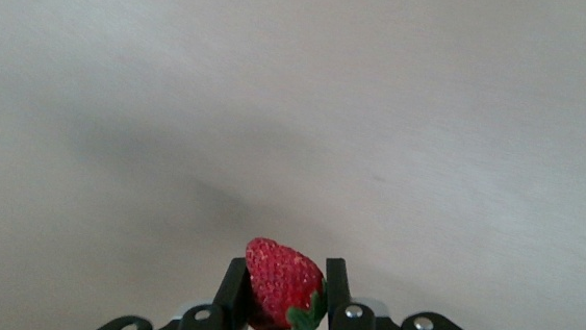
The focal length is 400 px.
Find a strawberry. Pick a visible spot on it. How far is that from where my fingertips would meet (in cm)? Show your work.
Where the fingertips would meet: pixel (288, 279), depth ≈ 16.4 cm
Strawberry: pixel (287, 282), depth ≈ 13.5 cm
Ahead = object depth − fingertip depth = 13.5 − 16.4 = -2.9 cm
Right of the fingertips ≈ 0.2 cm
Down from the fingertips ≈ -0.9 cm
Distance = √(ahead² + right² + down²) = √((-2.9)² + 0.2² + (-0.9)²) = 3.0 cm
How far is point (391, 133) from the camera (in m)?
0.241
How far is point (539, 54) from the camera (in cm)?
24.0
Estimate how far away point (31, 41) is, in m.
0.256
